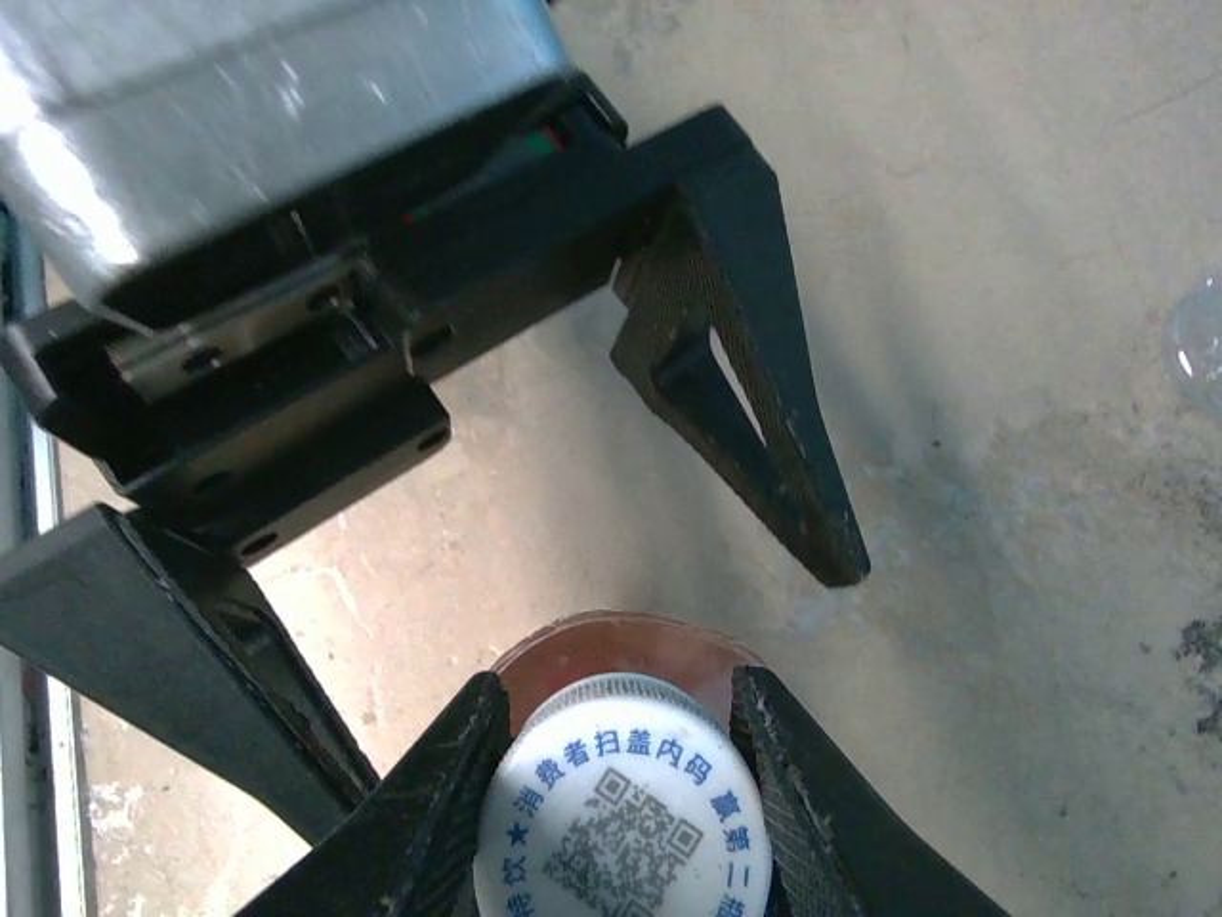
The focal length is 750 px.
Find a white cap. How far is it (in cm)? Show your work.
Pixel: (621, 807)
Opposite edges: (487, 795), (758, 795)
Size in the image = 758 - 487 = 271 px
Physical size ≈ 2.6 cm
Depth = focal length · physical size / size in the image = 750 · 2.6 / 271 = 7.2 cm
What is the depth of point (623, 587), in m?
0.270
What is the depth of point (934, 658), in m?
0.261
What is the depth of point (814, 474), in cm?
11.4
